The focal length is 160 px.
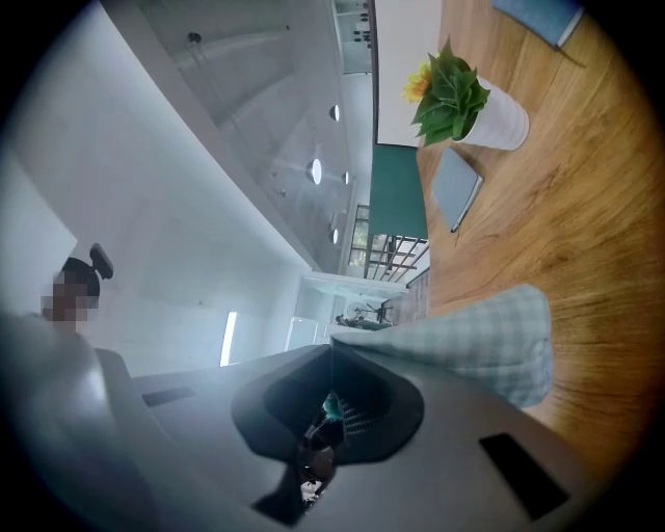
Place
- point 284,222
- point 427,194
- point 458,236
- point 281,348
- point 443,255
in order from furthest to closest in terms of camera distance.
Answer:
1. point 281,348
2. point 284,222
3. point 427,194
4. point 443,255
5. point 458,236

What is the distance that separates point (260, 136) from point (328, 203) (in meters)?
2.995

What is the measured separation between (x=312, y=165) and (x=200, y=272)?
2.714m

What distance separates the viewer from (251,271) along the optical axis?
304.0cm

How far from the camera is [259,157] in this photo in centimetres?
252.0

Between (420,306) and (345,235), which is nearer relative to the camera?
(420,306)

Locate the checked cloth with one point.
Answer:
(473,342)

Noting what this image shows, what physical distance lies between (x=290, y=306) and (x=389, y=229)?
8.904 ft

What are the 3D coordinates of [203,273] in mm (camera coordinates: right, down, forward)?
(-2151, 81, 2131)

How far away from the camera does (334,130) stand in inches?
161.30

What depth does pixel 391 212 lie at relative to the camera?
3.286 feet

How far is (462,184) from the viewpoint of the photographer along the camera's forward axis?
0.875ft

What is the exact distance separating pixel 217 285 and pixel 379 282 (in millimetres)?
2990

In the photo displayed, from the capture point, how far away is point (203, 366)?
1959 millimetres

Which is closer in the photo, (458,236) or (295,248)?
(458,236)

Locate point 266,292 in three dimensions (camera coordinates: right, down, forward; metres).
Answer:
(-1.571, 0.546, 3.426)

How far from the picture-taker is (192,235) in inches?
75.03

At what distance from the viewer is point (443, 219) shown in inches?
15.41
